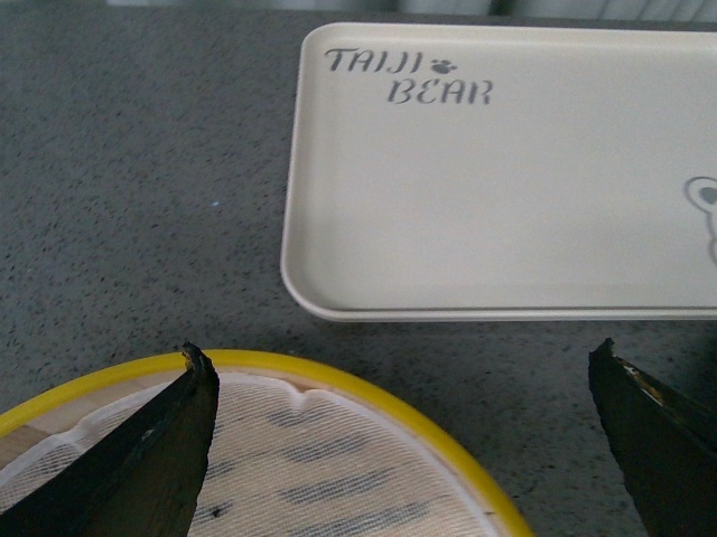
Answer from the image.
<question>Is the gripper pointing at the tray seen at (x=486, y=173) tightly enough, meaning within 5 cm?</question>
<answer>No</answer>
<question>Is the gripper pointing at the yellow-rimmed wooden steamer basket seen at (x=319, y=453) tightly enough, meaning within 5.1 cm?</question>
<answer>No</answer>
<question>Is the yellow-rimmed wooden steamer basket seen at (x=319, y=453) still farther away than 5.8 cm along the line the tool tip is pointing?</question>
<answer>No</answer>
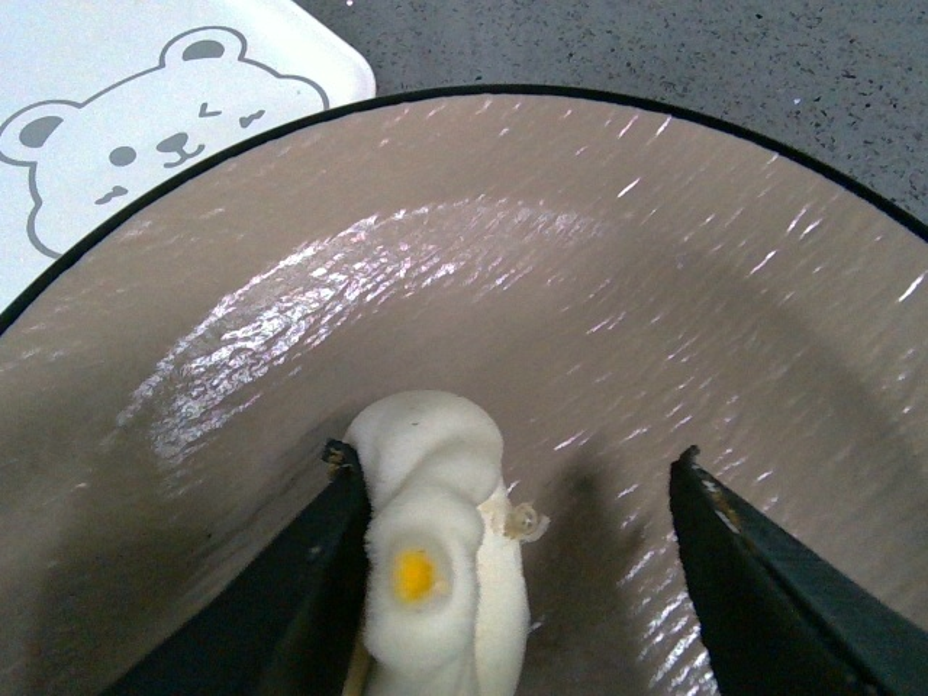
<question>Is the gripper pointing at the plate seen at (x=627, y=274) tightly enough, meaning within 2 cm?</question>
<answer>No</answer>
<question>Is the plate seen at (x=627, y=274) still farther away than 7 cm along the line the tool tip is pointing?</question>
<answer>No</answer>
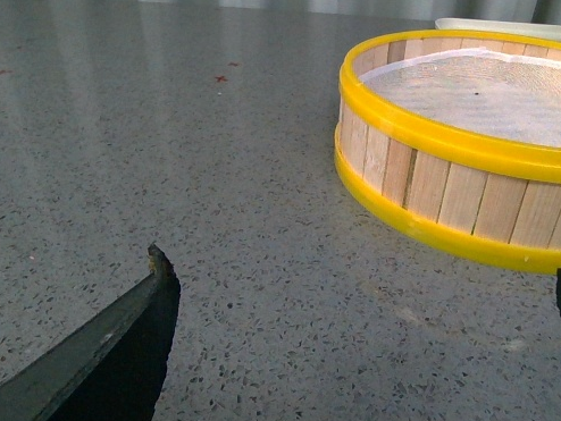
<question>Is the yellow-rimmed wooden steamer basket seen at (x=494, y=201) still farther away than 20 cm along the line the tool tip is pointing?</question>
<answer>No</answer>
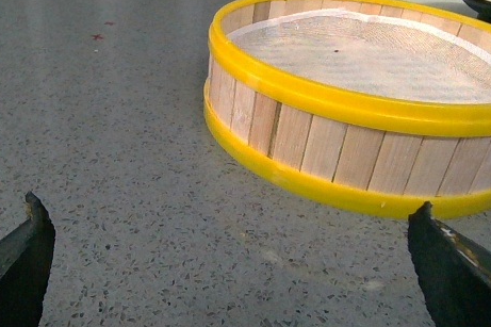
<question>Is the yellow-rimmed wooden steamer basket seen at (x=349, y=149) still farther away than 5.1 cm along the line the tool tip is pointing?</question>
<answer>Yes</answer>
